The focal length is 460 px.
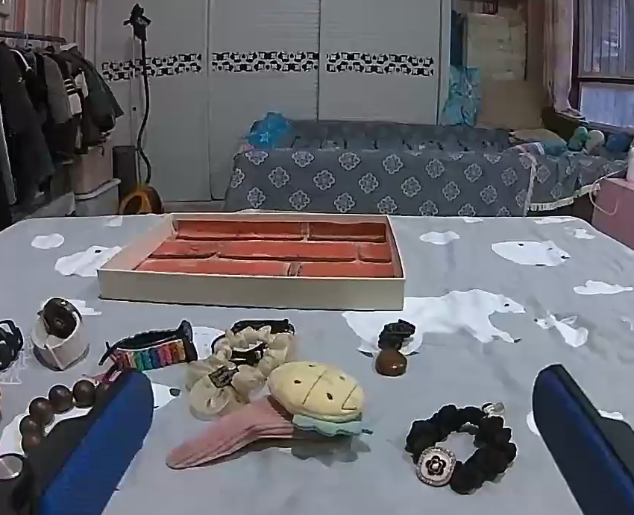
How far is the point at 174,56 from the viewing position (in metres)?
3.489

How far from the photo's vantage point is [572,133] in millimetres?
3117

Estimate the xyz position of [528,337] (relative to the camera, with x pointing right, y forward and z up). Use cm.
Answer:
(19.4, 39.0, -7.6)

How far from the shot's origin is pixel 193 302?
1.554ft

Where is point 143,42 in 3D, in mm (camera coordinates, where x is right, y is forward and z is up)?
(-1304, 2987, 1576)

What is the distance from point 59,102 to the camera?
81.96 inches

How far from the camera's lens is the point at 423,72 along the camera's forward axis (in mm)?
3625

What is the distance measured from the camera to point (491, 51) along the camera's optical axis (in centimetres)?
361.5

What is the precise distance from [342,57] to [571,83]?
1.952 m

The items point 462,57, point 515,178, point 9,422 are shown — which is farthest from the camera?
point 462,57

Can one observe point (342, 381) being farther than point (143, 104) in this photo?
No

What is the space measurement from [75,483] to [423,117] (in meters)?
4.007

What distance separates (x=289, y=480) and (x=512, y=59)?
14.020 feet

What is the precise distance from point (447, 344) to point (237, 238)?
387 millimetres

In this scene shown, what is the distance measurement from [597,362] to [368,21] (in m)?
3.736

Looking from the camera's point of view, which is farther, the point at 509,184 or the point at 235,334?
the point at 509,184

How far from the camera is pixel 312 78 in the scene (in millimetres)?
3624

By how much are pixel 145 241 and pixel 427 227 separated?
425 millimetres

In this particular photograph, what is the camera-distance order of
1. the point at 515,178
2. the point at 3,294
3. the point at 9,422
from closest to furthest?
the point at 9,422, the point at 3,294, the point at 515,178

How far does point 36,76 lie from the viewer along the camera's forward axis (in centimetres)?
188.9

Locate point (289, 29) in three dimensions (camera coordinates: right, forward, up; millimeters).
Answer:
(-246, 3470, 1873)

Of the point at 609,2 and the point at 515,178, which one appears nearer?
the point at 515,178

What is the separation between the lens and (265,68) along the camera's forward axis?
11.746 ft
